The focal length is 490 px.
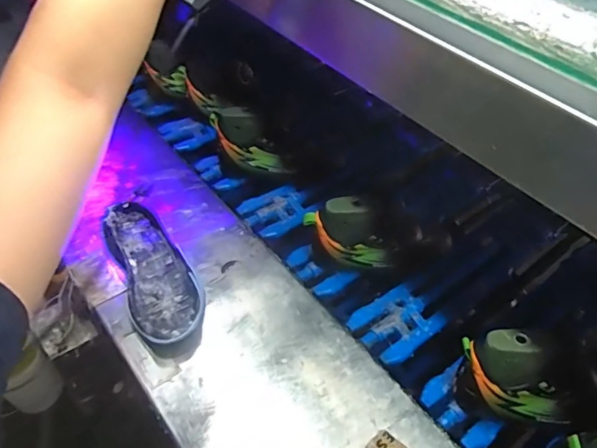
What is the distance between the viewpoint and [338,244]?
0.709 m

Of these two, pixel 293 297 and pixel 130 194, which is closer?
pixel 293 297

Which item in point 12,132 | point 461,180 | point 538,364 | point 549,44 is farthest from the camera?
point 461,180

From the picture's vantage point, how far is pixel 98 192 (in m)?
0.834

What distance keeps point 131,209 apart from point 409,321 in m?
0.438

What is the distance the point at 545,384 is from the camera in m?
0.542

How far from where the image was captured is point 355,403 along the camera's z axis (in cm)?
57.6

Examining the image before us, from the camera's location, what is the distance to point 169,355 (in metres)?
0.616

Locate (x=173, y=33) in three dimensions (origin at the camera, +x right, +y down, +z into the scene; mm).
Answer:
(-244, -372, 986)

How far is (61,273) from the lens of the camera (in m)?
0.705

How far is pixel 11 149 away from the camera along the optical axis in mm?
289

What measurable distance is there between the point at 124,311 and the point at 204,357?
123 mm

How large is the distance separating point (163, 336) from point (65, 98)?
374 millimetres

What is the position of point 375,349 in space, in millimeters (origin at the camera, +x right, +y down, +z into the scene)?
(106, 172, 675)

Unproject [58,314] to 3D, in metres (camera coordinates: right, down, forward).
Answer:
(-0.337, 0.128, 0.724)

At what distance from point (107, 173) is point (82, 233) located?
15.8cm

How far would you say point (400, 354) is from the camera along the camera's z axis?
26.26 inches

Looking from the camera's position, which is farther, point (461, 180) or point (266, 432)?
point (461, 180)

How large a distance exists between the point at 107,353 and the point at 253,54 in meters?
0.642

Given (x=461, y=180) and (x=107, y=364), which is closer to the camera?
(x=107, y=364)

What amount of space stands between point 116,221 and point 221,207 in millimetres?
162

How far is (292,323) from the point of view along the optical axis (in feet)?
2.142

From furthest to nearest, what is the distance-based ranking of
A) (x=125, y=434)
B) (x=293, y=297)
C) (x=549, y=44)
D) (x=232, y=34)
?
(x=232, y=34), (x=125, y=434), (x=293, y=297), (x=549, y=44)
